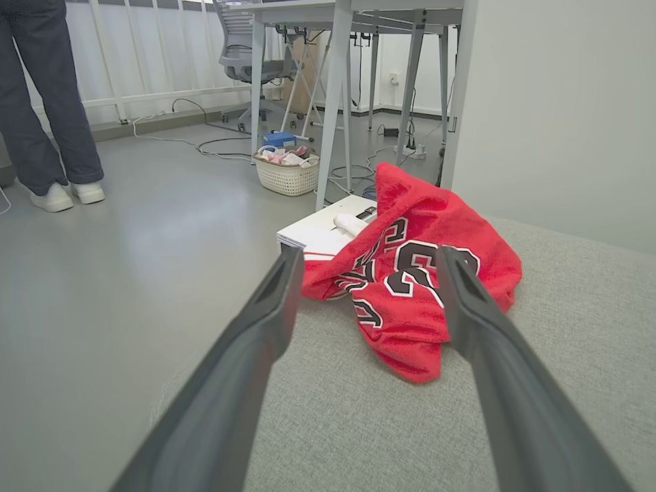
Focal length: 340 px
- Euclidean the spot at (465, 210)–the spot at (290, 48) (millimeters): 2494
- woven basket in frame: yes
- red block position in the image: not in frame
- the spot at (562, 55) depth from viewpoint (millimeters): 532
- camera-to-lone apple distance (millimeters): lone apple not visible
